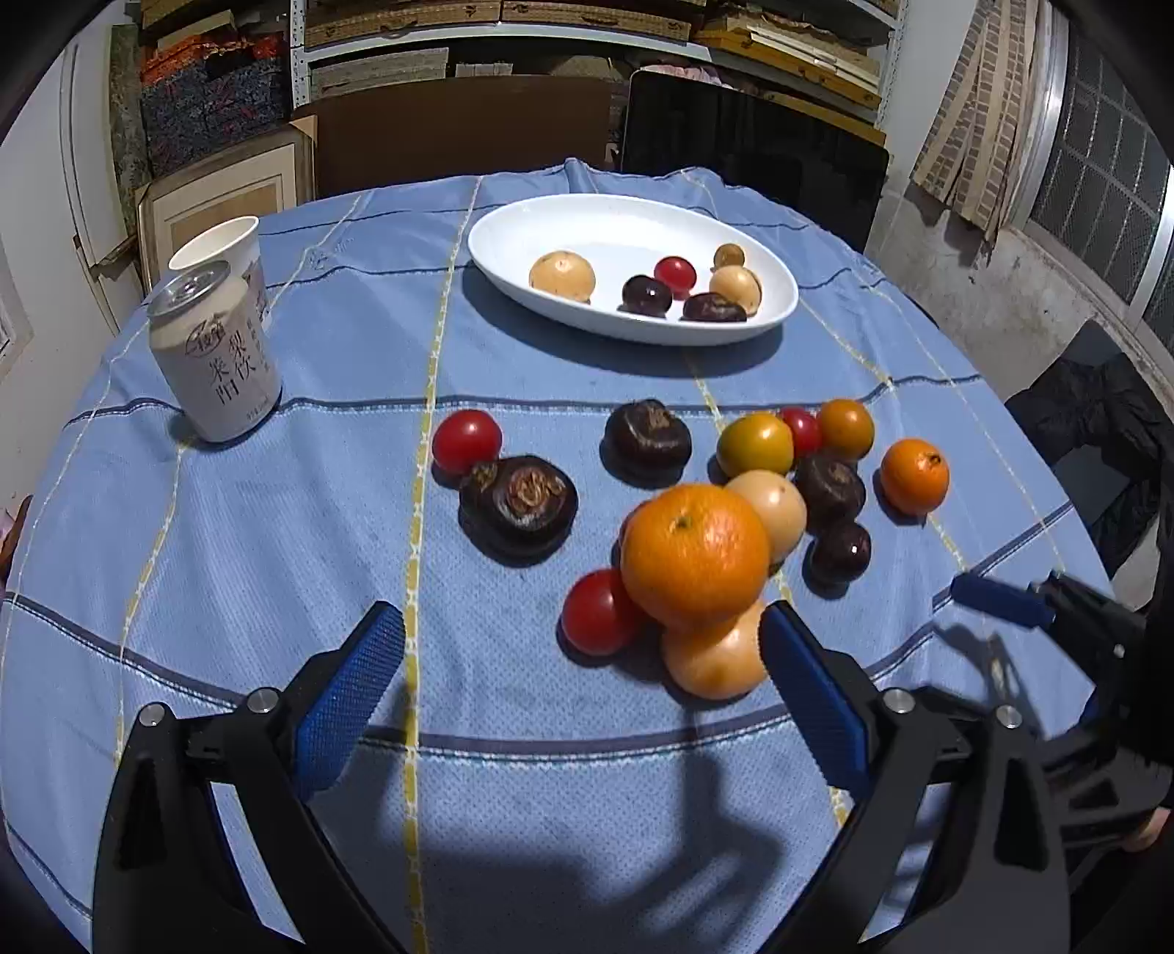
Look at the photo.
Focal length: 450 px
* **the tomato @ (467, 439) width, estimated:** 31 mm
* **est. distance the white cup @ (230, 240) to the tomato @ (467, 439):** 249 mm
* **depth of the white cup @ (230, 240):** 208 mm
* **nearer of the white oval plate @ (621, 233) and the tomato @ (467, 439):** the tomato
